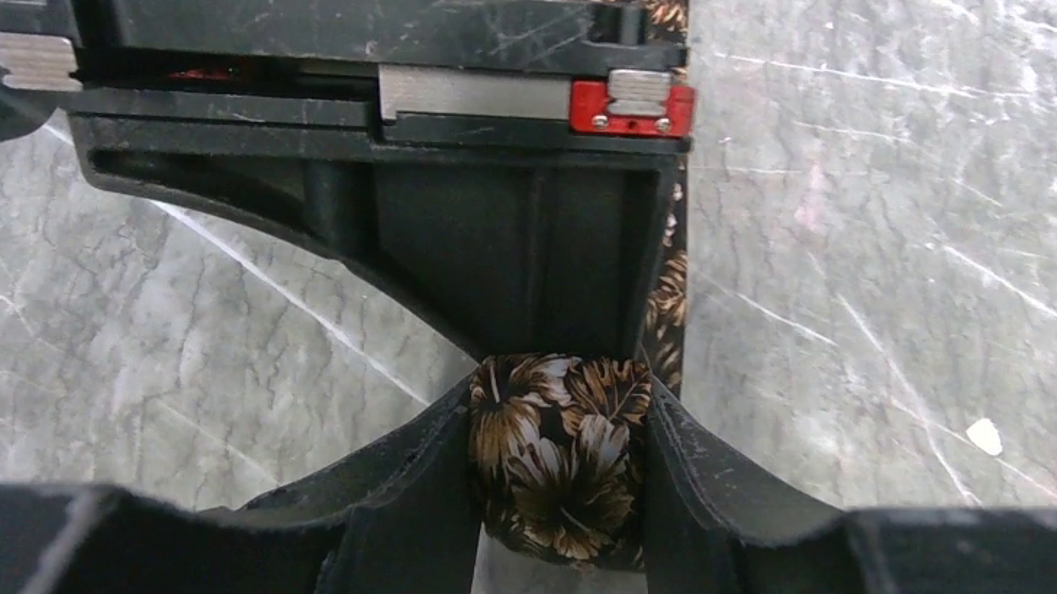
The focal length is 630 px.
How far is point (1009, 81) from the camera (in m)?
0.21
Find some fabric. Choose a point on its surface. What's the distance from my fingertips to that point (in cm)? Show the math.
Where the fingertips would meet: at (562, 386), depth ≈ 14.9 cm
Fabric: at (557, 406), depth ≈ 12.2 cm
Forward = object depth − fingertip depth = 12.2 − 14.9 = -2.7 cm
Right of the fingertips ≈ 0.0 cm
Down from the fingertips ≈ 0.1 cm
Distance = √(forward² + right² + down²) = √((-2.7)² + 0.0² + 0.1²) = 2.7 cm
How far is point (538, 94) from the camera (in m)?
0.10
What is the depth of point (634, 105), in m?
0.10
